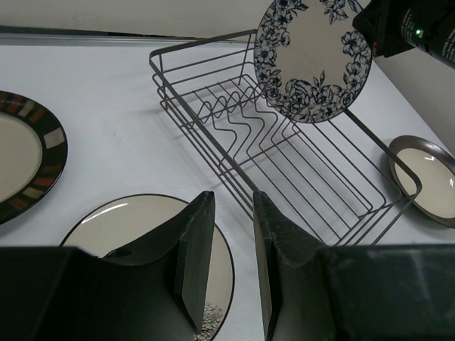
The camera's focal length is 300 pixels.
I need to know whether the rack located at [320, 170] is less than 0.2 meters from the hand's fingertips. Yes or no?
No.

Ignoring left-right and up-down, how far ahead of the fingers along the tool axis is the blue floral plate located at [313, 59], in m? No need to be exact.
About 0.34 meters.

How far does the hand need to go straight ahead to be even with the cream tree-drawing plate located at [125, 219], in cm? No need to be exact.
11 centimeters more.

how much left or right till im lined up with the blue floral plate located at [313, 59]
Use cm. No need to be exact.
12 centimeters right, more or less.

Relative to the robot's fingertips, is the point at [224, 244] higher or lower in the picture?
In the picture, the point at [224, 244] appears lower than the robot's fingertips.

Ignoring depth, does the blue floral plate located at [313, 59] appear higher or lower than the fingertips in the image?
The blue floral plate located at [313, 59] is higher in the image.

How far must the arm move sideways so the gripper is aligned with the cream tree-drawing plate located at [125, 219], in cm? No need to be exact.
From here, 15 centimeters left.

